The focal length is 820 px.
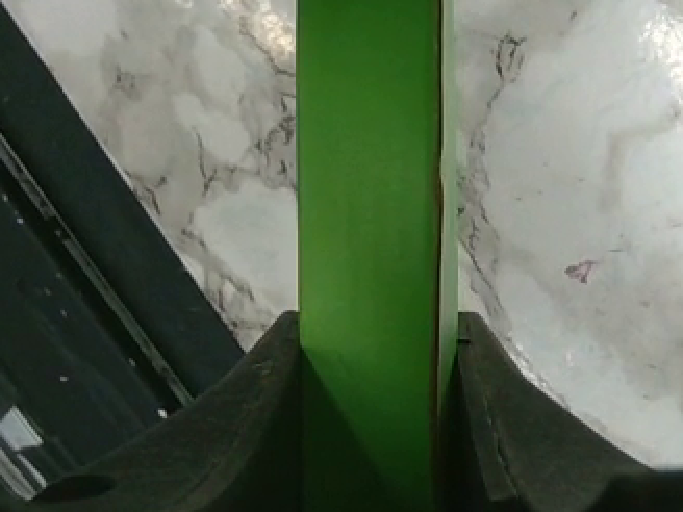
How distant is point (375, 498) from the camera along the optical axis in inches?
4.84

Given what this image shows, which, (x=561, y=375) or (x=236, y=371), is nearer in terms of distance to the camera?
(x=236, y=371)

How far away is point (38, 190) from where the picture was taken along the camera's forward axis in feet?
0.914

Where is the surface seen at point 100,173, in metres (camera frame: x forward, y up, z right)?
(0.271, 0.027, -0.077)

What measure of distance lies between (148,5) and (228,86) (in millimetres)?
34

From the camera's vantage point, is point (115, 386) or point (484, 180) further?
point (115, 386)

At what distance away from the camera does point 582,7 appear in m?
0.224

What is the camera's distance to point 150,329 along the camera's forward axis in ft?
0.939

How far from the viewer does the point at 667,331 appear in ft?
0.809

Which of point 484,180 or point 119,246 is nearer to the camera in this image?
point 484,180

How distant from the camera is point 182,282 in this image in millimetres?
277

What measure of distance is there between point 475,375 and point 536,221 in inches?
5.74

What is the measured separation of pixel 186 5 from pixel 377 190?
15.2 cm

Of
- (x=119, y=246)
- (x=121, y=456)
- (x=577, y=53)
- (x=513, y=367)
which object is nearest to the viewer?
(x=121, y=456)

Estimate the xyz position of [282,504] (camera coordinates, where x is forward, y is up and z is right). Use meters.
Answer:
(0.100, -0.030, -0.007)

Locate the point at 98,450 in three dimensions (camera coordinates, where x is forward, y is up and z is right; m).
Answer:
(0.301, -0.069, -0.085)

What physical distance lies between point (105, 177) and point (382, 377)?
0.176 metres

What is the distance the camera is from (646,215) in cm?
23.7

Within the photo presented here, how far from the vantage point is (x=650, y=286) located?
9.58 inches

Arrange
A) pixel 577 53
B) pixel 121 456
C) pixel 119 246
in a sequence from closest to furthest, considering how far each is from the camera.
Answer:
pixel 121 456 → pixel 577 53 → pixel 119 246

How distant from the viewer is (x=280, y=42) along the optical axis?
24.4 cm

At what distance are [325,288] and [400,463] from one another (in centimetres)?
2.8
